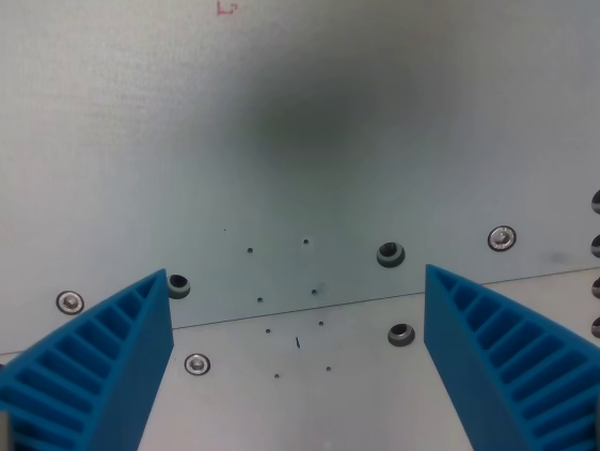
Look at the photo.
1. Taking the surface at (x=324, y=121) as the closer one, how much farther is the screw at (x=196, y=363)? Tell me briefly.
The gap is 6.4 centimeters.
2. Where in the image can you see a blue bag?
I don't see any blue bag in this image.
